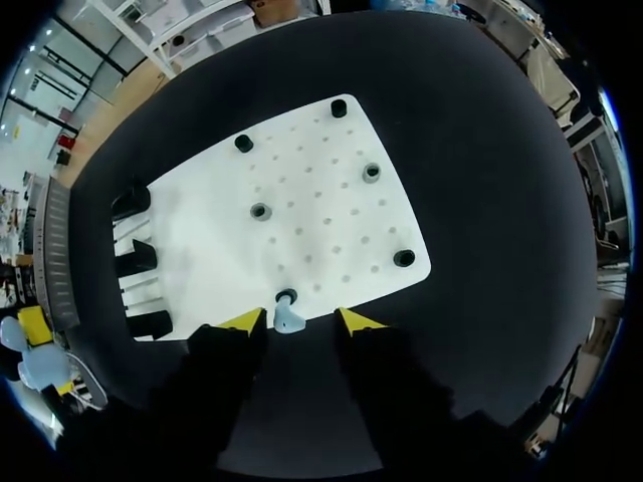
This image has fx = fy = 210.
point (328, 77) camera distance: 16.2 cm
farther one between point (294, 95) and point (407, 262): point (294, 95)
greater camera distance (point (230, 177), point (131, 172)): point (131, 172)
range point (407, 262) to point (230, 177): 14.3 cm
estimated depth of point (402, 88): 15.1 cm
